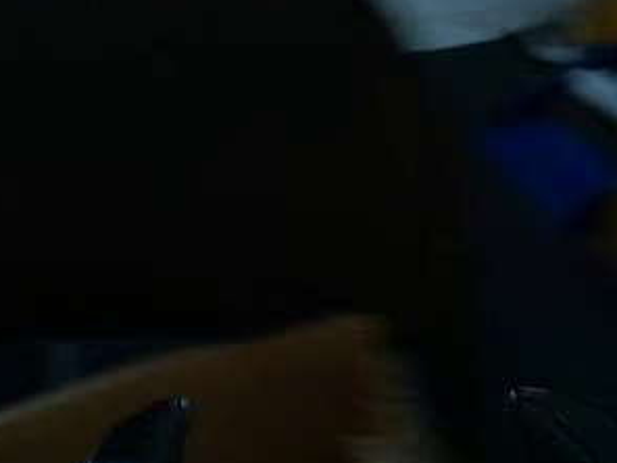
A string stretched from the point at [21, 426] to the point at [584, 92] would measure 41.4 inches.
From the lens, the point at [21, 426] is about 11.4 inches away.
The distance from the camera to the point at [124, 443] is 3.5 inches.
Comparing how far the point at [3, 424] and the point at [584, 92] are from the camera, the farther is the point at [584, 92].
